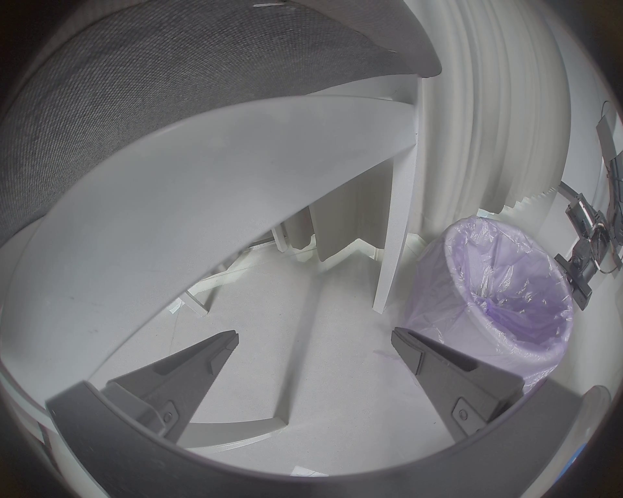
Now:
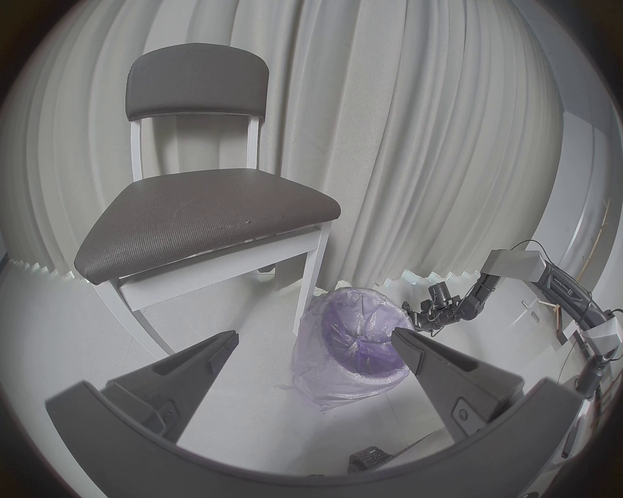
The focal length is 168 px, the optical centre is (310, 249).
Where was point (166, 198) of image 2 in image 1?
out of view
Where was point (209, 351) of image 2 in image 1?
on the gripper
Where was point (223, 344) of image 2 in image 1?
on the gripper
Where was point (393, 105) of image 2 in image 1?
out of view
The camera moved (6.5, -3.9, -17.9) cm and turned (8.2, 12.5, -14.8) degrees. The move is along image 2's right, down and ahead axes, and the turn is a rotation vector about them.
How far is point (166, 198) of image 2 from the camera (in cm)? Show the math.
Match in image 1: out of view, so can't triangulate
Depth ≈ 18.3 cm
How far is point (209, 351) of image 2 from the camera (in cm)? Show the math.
Match in image 1: it moves with the camera, so can't triangulate
Depth ≈ 6.5 cm
